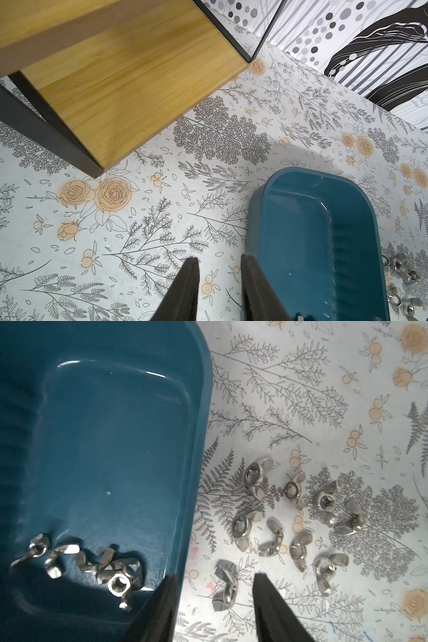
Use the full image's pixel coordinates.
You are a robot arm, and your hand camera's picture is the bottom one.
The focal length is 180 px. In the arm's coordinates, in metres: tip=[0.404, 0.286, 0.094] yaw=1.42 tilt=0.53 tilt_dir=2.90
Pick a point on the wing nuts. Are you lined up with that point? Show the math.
Wing nuts: at (116, 579)
Where the gripper would land: (211, 544)
Offset right in the picture ≈ -0.086 m
Offset up in the picture ≈ -0.027 m
Picture right, in the arm's axes = (cos(yaw), sin(yaw)) = (cos(1.42), sin(1.42)) = (0.150, 0.989)
Picture up, in the arm's axes = (-sin(yaw), cos(yaw)) = (-0.989, 0.150)
Move = offset right · picture right + offset up · picture up = -0.086 · (0.150, 0.989) + (-0.027) · (-0.989, 0.150) = (0.014, -0.089) m
New position = tip + move = (0.404, 0.286) + (0.014, -0.089) = (0.418, 0.197) m
Distance to move = √(0.014² + (-0.089)²) = 0.090 m
Lined up (within 0.02 m)? 0.090 ≥ 0.02, so no
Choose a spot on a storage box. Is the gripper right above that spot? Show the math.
Storage box: at (113, 446)
Where the gripper would land: (211, 544)
Offset right in the picture ≈ -0.090 m
Offset up in the picture ≈ 0.084 m
Picture right, in the arm's axes = (cos(yaw), sin(yaw)) = (cos(1.42), sin(1.42)) = (0.150, 0.989)
Picture up, in the arm's axes = (-sin(yaw), cos(yaw)) = (-0.989, 0.150)
Move = offset right · picture right + offset up · picture up = -0.090 · (0.150, 0.989) + 0.084 · (-0.989, 0.150) = (-0.097, -0.076) m
New position = tip + move = (0.404, 0.286) + (-0.097, -0.076) = (0.307, 0.210) m
Distance to move = √((-0.097)² + (-0.076)²) = 0.123 m
Lined up (within 0.02 m)? 0.123 ≥ 0.02, so no
